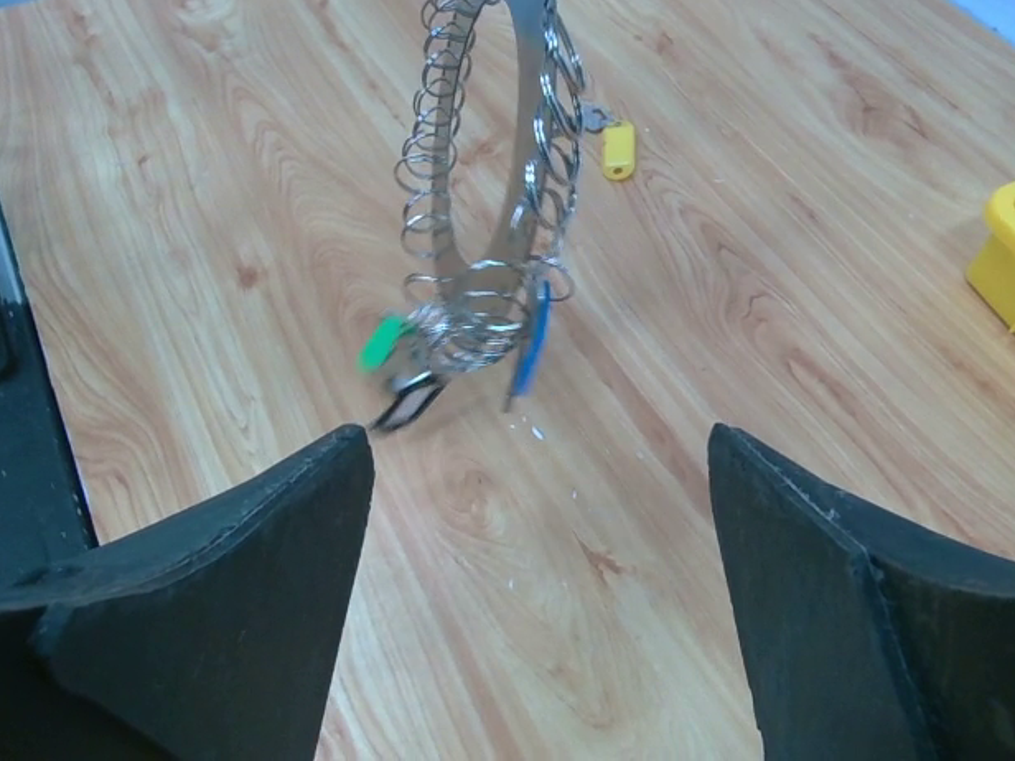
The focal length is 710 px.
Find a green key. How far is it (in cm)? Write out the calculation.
Position in the image: (392, 328)
Opposite edges: (362, 369), (400, 318)
Apparent span = √((400 − 362)² + (369 − 318)²) = 64 px
Real span ≈ 3.6 cm
Distance from the camera = focal length × real span ÷ apparent span = 710 × 3.6 ÷ 64 = 39.9 cm
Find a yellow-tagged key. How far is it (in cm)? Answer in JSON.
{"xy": [620, 135], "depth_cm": 47.3}
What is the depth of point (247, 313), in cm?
40.4
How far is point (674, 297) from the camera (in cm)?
41.8
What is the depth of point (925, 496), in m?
0.358
